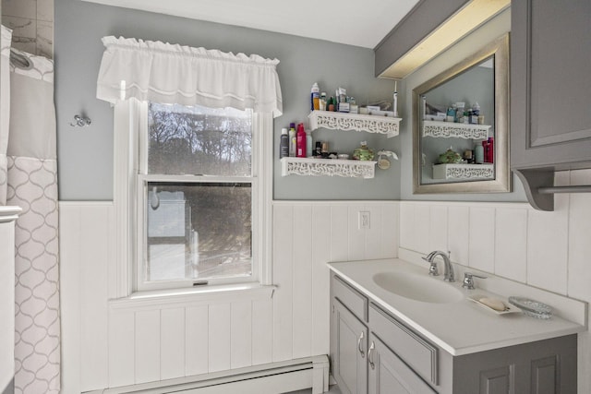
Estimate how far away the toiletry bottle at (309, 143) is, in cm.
174.0
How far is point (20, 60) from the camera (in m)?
1.271
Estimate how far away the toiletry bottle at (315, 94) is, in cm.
170.4
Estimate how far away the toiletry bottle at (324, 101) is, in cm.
170.5
